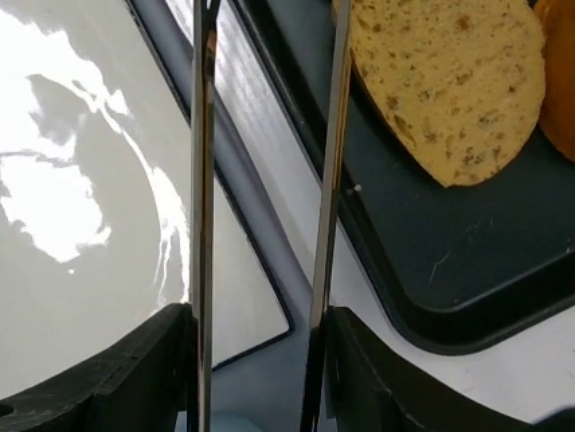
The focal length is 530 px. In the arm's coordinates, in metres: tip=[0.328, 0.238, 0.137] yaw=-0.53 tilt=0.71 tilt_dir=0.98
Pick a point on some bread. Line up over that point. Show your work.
Bread: pixel (446, 37)
Spot straight below the gripper: (254, 254)
Error right in the image: about 0.079 m
Error up in the image: about 0.095 m
Image right, in the arm's axes = (cos(yaw), sin(yaw)) = (cos(-0.53), sin(-0.53)) = (0.863, -0.506)
Image up, in the arm's axes = (-sin(yaw), cos(yaw)) = (0.506, 0.863)
Move = error right * image right + error up * image up = 0.079 * (0.863, -0.506) + 0.095 * (0.506, 0.863) = (0.116, 0.042) m
Target = tip + move = (0.328, 0.238) + (0.116, 0.042) = (0.444, 0.280) m
Length of the move = sqrt(0.116^2 + 0.042^2) = 0.123 m
Lined up before the move (within 0.02 m)? 0.123 >= 0.02, so no
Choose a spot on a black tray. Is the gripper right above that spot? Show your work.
Black tray: pixel (468, 265)
Spot straight below the gripper: (254, 254)
Error right in the image: about 0.112 m
Error up in the image: about -0.009 m
Image right, in the arm's axes = (cos(yaw), sin(yaw)) = (cos(-0.53), sin(-0.53)) = (0.863, -0.506)
Image up, in the arm's axes = (-sin(yaw), cos(yaw)) = (0.506, 0.863)
Move = error right * image right + error up * image up = 0.112 * (0.863, -0.506) + (-0.009) * (0.506, 0.863) = (0.092, -0.064) m
Target = tip + move = (0.328, 0.238) + (0.092, -0.064) = (0.420, 0.174) m
Length of the move = sqrt(0.092^2 + (-0.064)^2) = 0.112 m
Lined up (within 0.02 m)? 0.112 >= 0.02, so no
